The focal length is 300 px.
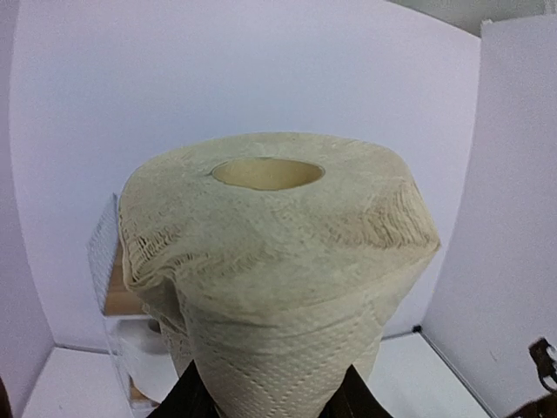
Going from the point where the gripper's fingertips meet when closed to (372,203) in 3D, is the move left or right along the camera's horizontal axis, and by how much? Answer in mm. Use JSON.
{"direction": "right", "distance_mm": 27}

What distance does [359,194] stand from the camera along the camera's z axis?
0.080 metres

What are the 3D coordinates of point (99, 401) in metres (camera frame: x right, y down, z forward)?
(-0.384, 0.443, 0.488)

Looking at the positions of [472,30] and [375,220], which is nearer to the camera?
[375,220]

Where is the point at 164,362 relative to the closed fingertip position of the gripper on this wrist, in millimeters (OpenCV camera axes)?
(-116, 122, 189)

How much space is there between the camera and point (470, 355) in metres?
0.627

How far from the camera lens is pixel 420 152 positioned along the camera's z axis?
0.671 meters

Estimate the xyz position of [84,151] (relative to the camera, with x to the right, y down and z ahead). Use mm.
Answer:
(-385, -110, 527)

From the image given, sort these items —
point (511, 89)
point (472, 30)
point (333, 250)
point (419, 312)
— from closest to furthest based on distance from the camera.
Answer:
point (333, 250), point (511, 89), point (472, 30), point (419, 312)

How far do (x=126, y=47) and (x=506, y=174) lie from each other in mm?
925

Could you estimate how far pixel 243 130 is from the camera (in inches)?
22.82

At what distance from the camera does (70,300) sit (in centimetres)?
61.3

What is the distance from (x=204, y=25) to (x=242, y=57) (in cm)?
10.1

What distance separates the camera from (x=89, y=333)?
64.8 centimetres

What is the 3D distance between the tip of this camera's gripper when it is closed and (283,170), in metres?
0.069

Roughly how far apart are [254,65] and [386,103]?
0.310m

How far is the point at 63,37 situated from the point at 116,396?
793 millimetres

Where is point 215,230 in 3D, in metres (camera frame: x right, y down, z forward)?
(-0.013, 0.006, 0.068)

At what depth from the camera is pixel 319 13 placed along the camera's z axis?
531 millimetres

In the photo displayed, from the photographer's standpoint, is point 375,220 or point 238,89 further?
point 238,89

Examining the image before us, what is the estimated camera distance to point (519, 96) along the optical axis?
52.4 cm

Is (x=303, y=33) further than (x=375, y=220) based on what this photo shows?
Yes

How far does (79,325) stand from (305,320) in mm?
841

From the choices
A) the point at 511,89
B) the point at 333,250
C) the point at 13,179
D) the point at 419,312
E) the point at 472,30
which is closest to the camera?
the point at 333,250

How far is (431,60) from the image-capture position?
0.604 metres

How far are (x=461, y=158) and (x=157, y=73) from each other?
0.788m

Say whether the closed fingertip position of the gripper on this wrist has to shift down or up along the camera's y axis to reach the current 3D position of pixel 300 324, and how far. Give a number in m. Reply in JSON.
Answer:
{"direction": "up", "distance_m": 0.032}
